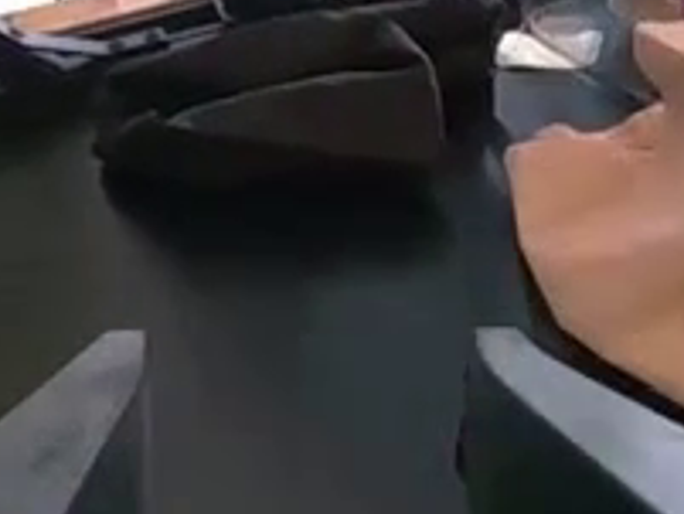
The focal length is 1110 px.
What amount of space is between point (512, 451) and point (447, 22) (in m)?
0.44

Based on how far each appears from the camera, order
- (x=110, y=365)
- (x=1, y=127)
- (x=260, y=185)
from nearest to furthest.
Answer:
1. (x=110, y=365)
2. (x=260, y=185)
3. (x=1, y=127)

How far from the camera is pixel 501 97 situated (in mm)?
527

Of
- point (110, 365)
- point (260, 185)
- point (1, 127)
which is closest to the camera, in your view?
point (110, 365)

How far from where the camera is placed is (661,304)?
35.7 centimetres

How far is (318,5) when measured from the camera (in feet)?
1.96

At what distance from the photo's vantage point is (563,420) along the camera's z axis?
0.09 meters

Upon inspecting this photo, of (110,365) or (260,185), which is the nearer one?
(110,365)

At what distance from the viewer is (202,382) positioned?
0.39m

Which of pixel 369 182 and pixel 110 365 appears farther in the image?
pixel 369 182

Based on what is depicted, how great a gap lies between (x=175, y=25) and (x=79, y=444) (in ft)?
1.92

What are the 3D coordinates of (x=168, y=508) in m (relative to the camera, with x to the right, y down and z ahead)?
(-0.054, 0.077, 0.339)

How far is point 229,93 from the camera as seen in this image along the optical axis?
0.48 meters

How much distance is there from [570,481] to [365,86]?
1.234ft

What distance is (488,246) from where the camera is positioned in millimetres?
430

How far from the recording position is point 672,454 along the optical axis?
0.265 feet

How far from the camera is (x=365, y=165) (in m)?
0.46

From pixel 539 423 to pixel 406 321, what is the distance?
1.026ft

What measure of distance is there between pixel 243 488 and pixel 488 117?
0.24m

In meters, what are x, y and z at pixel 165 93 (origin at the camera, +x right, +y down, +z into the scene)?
(-0.081, -0.074, 0.490)

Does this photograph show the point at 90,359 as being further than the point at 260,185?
No

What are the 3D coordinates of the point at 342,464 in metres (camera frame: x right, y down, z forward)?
(-0.001, 0.063, 0.345)

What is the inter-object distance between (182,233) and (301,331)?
0.09 metres
